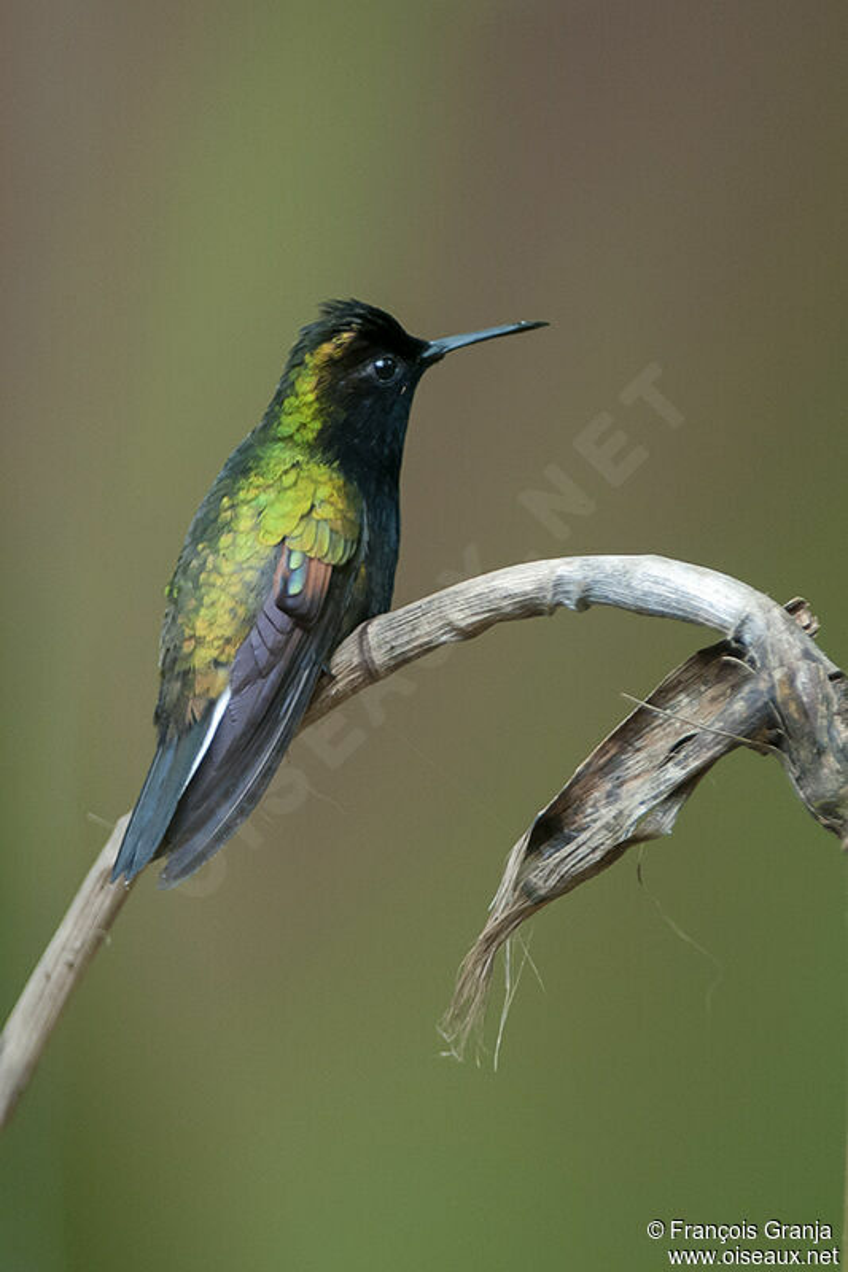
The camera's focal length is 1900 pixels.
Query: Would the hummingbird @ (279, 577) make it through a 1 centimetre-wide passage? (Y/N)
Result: N.
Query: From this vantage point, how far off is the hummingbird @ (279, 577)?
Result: Approx. 206 millimetres.
